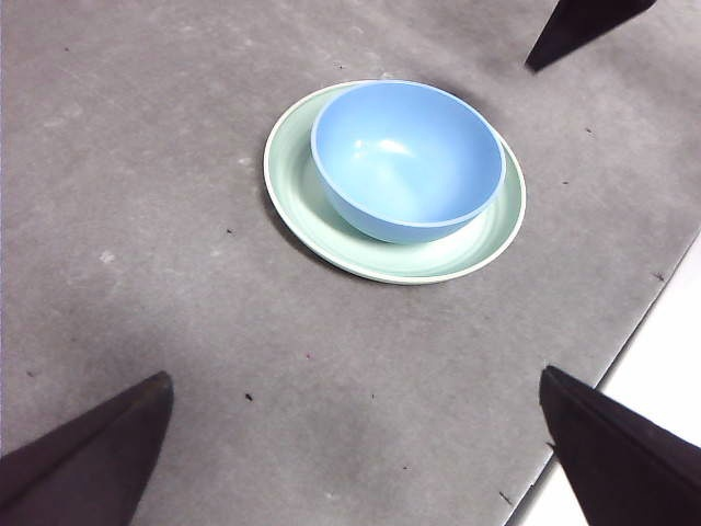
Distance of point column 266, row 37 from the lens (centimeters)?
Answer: 47.6
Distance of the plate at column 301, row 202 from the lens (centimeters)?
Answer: 36.5
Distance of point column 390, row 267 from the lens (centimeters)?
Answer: 34.9
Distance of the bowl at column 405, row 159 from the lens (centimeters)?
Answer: 40.3
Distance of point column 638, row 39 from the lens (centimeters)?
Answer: 56.8
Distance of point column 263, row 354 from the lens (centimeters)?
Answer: 30.9
